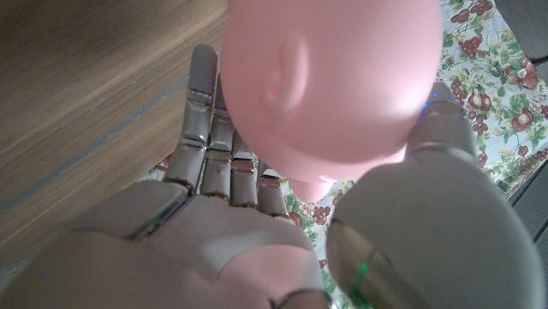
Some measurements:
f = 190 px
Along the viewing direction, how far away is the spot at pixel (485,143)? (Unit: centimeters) About 69 cm.
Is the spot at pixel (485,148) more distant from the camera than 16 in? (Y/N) Y
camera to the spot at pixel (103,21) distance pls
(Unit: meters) The camera is 0.18 m from the spot at pixel (103,21).
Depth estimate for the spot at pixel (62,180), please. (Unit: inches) Roughly 13 in from the viewpoint.
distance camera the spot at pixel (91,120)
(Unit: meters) The camera is 0.26 m from the spot at pixel (91,120).
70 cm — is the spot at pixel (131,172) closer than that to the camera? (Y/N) Y
